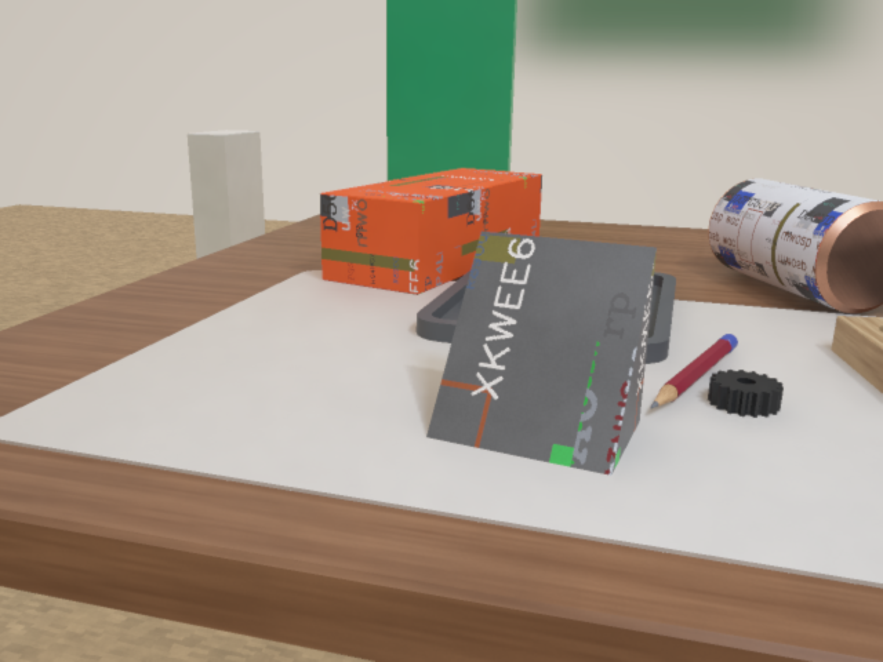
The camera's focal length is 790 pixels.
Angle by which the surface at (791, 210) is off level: 47°
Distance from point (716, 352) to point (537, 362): 0.124 metres
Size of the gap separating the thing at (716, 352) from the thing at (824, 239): 0.095 metres
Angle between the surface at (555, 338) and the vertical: 36°
